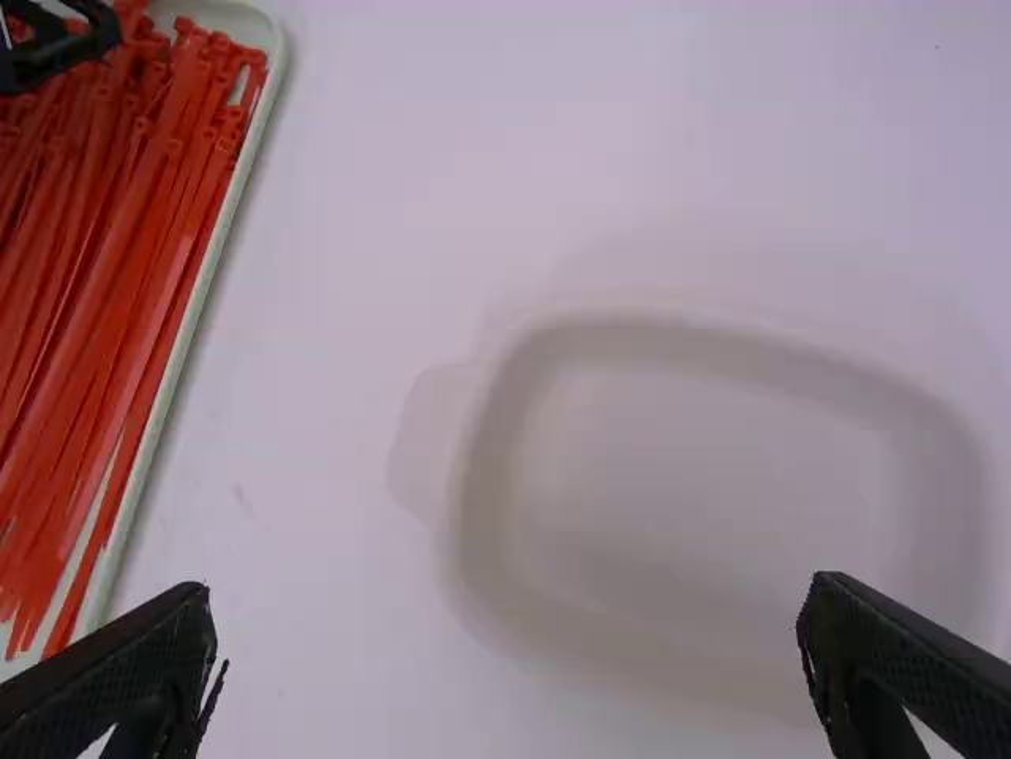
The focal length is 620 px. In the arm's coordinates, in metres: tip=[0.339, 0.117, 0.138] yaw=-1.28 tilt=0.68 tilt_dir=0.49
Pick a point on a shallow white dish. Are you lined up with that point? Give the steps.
Shallow white dish: at (711, 476)
Spot straight below the gripper: (576, 555)
Error right in the picture ≈ 0.057 m
Error up in the picture ≈ 0.032 m
Picture right, in the arm's axes = (cos(yaw), sin(yaw)) = (cos(-1.28), sin(-1.28)) = (0.287, -0.958)
Picture up, in the arm's axes = (-sin(yaw), cos(yaw)) = (0.958, 0.287)
Move = error right × picture right + error up × picture up = 0.057 × (0.287, -0.958) + 0.032 × (0.958, 0.287) = (0.047, -0.045) m
New position = tip + move = (0.339, 0.117) + (0.047, -0.045) = (0.386, 0.072) m
Length of the move = √(0.047² + (-0.045)²) = 0.065 m
Lined up (within 0.02 m)? 0.065 ≥ 0.02, so no
